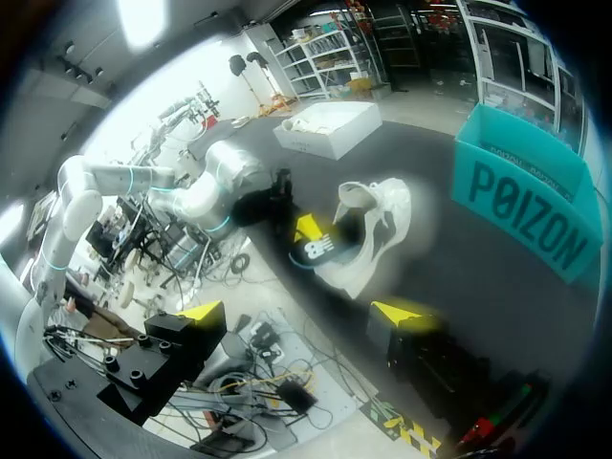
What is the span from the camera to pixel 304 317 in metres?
1.072

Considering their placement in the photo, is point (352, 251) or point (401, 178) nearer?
point (352, 251)

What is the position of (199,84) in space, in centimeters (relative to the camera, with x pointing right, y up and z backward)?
(-84.8, 124.4, -121.4)

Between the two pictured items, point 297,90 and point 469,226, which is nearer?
point 469,226

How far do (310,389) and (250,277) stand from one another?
38.60 inches

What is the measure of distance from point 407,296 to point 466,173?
0.269m

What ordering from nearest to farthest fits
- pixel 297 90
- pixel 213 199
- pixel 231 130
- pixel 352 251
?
1. pixel 352 251
2. pixel 213 199
3. pixel 231 130
4. pixel 297 90

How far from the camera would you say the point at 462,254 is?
0.291 meters

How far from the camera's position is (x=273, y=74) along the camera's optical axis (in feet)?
12.665

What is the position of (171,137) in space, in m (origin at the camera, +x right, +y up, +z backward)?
(-2.622, 1.937, -3.202)

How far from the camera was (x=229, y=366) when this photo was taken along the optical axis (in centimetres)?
86.1

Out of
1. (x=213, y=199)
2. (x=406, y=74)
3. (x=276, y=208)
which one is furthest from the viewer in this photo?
(x=406, y=74)

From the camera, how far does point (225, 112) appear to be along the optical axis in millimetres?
3793

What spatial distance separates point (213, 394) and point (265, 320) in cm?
54.9

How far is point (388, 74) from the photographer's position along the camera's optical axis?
291.1 centimetres

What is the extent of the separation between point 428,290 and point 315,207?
1.155ft

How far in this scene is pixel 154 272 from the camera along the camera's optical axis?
231.7 centimetres

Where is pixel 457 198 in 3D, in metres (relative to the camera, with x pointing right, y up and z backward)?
(0.355, 0.075, -0.347)

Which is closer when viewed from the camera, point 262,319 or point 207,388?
point 207,388

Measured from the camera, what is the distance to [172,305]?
1732 millimetres

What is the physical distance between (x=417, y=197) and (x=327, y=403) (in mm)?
954

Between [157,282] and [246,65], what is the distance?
15.543 feet

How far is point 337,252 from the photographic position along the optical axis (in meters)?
0.294
